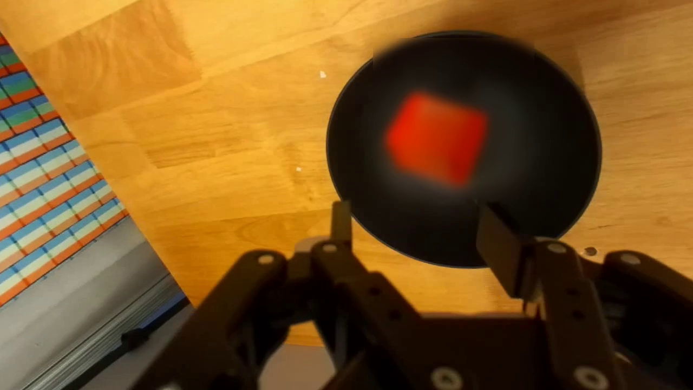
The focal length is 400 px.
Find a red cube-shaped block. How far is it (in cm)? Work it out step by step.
Pixel: (438, 140)
Opposite edges: (391, 123), (480, 153)
Apparent size = √((480 − 391)² + (153 − 123)²) = 94 px
Real size ≈ 7.0 cm
Distance from the camera = focal length × real size ÷ apparent size = 400 × 7.0 ÷ 94 = 29.8 cm
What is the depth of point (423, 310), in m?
0.430
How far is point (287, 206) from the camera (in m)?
0.436
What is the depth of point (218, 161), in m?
0.438
